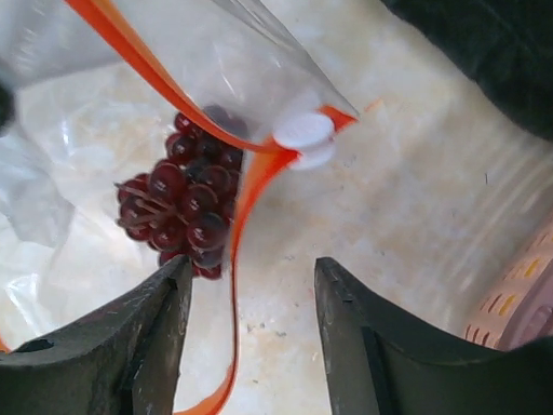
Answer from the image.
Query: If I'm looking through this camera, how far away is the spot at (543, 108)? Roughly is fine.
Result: Roughly 9 in from the viewpoint.
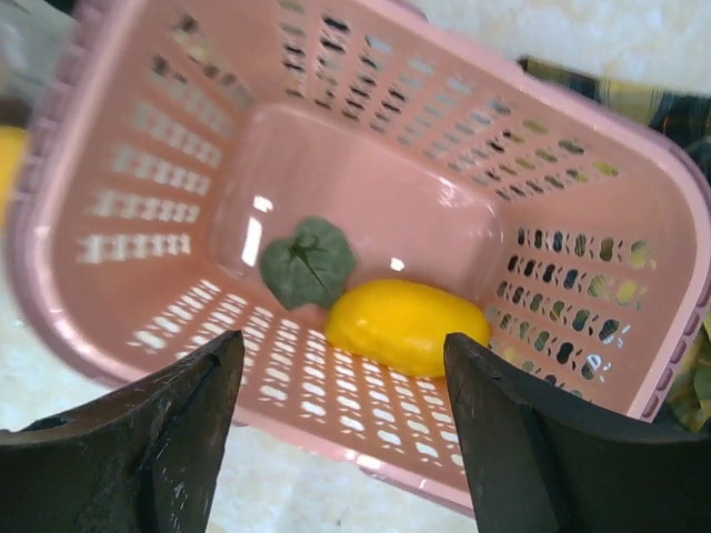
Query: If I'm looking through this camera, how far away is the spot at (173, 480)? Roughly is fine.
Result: Roughly 3 in from the viewpoint.
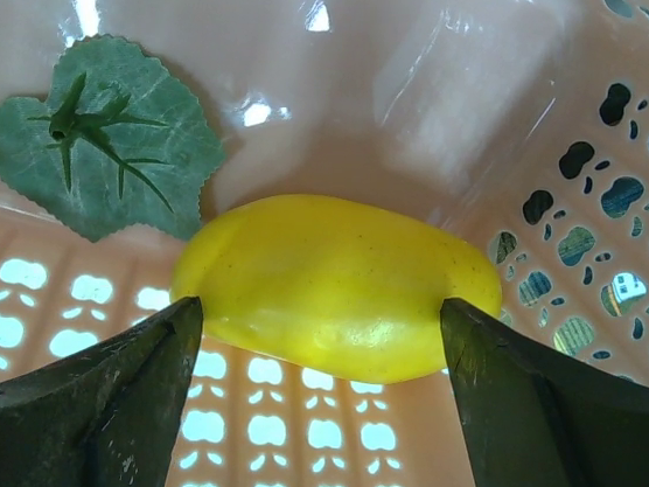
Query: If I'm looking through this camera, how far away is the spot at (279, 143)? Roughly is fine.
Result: Roughly 7 in from the viewpoint.
